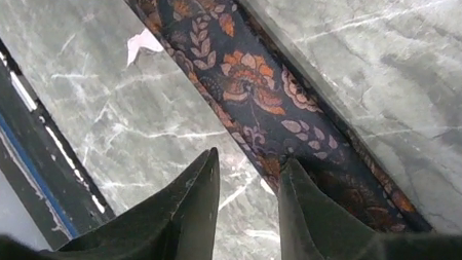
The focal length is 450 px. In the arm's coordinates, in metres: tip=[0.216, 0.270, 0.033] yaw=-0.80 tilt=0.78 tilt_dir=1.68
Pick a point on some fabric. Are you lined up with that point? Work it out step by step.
Fabric: at (281, 122)
Where the gripper would land if it went straight down: (269, 147)
Error right in the picture: about 0.004 m
Error up in the picture: about 0.010 m
Picture right, in the arm's axes = (cos(yaw), sin(yaw)) = (cos(-0.80), sin(-0.80)) = (0.697, -0.717)
Picture up, in the arm's axes = (-sin(yaw), cos(yaw)) = (0.717, 0.697)
Move = error right * picture right + error up * picture up = 0.004 * (0.697, -0.717) + 0.010 * (0.717, 0.697) = (0.010, 0.004) m
Goal = tip + move = (0.216, 0.270) + (0.010, 0.004) = (0.226, 0.274) m
Length of the move = sqrt(0.010^2 + 0.004^2) = 0.011 m
Lined up (within 0.02 m)? 0.011 < 0.02, so yes
